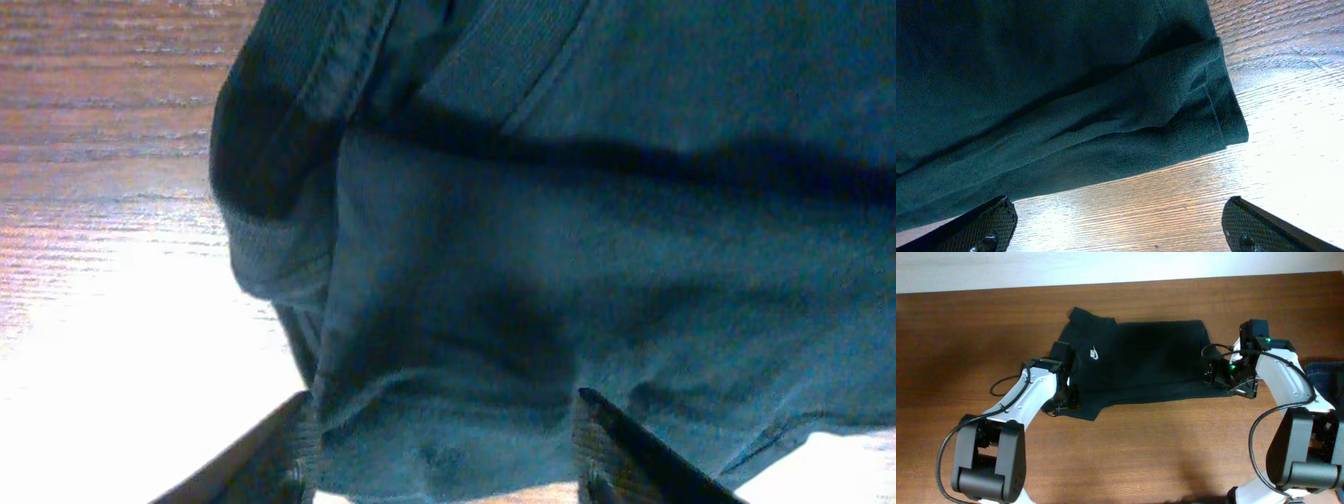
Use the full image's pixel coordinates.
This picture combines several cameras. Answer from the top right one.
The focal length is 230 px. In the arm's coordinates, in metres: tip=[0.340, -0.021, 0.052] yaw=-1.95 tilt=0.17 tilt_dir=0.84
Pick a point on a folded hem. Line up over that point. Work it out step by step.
Folded hem: pixel (1177, 119)
Where the gripper would land: (1132, 150)
Gap right in the image ~ 0.026 m
Gap up in the image ~ 0.023 m
Image right, in the arm's axes = (cos(yaw), sin(yaw)) = (cos(-1.95), sin(-1.95)) = (-0.370, -0.929)
Image up, in the arm's axes = (-sin(yaw), cos(yaw)) = (0.929, -0.370)
Move = gap right * image right + gap up * image up = 0.026 * (-0.370, -0.929) + 0.023 * (0.929, -0.370) = (0.012, -0.033) m
Target = tip + move = (0.340, -0.021) + (0.012, -0.033) = (0.352, -0.054) m
Distance to move = sqrt(0.012**2 + (-0.033)**2) = 0.035 m
Lined up before the move (within 0.02 m)? 0.035 >= 0.02, so no
